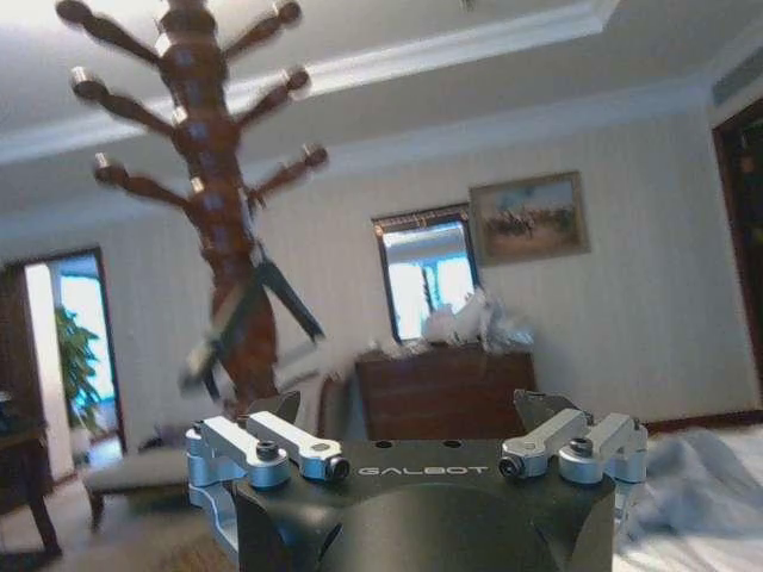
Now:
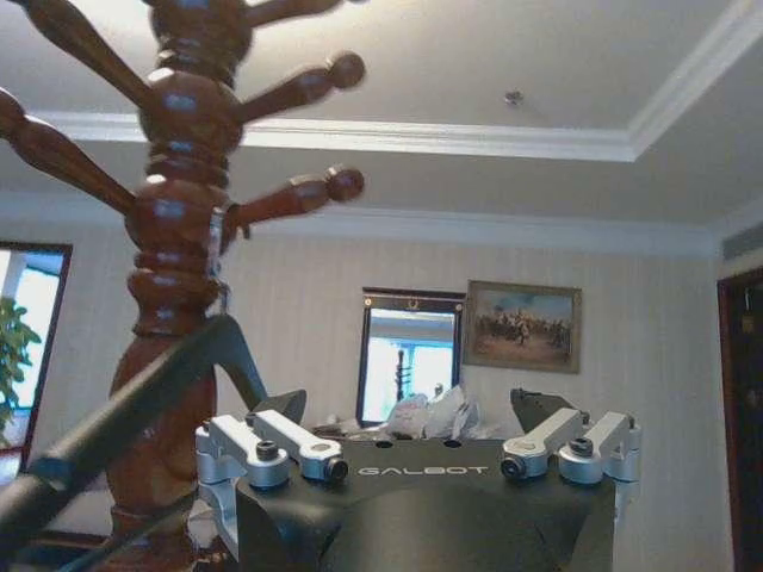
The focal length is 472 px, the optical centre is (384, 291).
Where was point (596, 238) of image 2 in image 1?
[584, 116]
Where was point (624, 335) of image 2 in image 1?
[627, 204]
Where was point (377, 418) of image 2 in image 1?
[413, 335]
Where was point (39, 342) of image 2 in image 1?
[98, 339]
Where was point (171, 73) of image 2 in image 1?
[186, 114]
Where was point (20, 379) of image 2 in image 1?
[93, 374]
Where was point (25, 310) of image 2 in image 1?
[76, 315]
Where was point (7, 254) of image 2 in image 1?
[44, 268]
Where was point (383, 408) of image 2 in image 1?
[418, 322]
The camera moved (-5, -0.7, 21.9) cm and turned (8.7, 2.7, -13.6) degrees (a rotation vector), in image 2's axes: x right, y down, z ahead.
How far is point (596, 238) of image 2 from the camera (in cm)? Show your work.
In image 1: (584, 116)
Lens distortion: small
Corrected for the turn = (584, 116) rotated by (-8.7, -2.7, 13.6) degrees = (577, 241)
Shift in x = 577 - 596 = -19 px
Pixels from centre = 577 - 384 = 193 px
Depth = (focal length × move right - pixels from centre × move ahead) / shift = (472 × (-5) - 193 × 21.9) / (-19) = (-2360 - 4226.7) / (-19) = -6586.7 / (-19) = 346.7 cm
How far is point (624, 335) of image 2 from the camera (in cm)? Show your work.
In image 1: (627, 204)
Lens distortion: small
Corrected for the turn = (627, 204) rotated by (-8.7, -2.7, 13.6) degrees = (603, 332)
Shift in x = 603 - 624 = -21 px
Pixels from centre = 603 - 384 = 219 px
Depth = (focal length × move right - pixels from centre × move ahead) / shift = (472 × (-5) - 219 × 21.9) / (-21) = (-2360 - 4796.1) / (-21) = -7156.1 / (-21) = 340.8 cm
